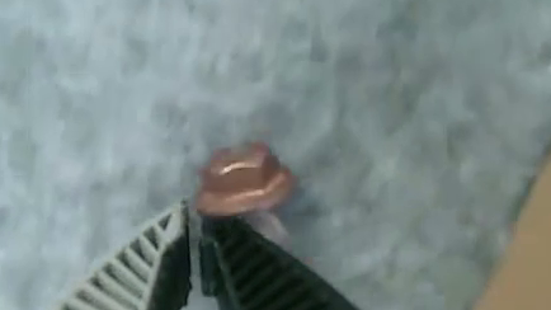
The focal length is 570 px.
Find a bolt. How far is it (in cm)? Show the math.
Pixel: (241, 183)
Opposite edges: (198, 188), (289, 169)
Size in pixels = √((289 − 198)² + (188 − 169)²) = 93 px
Physical size ≈ 1.8 cm
Distance = focal length × physical size ÷ size in pixels = 570 × 1.8 ÷ 93 = 11.0 cm
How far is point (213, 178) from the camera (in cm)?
10.5
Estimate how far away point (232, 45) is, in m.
0.111
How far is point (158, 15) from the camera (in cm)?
10.8
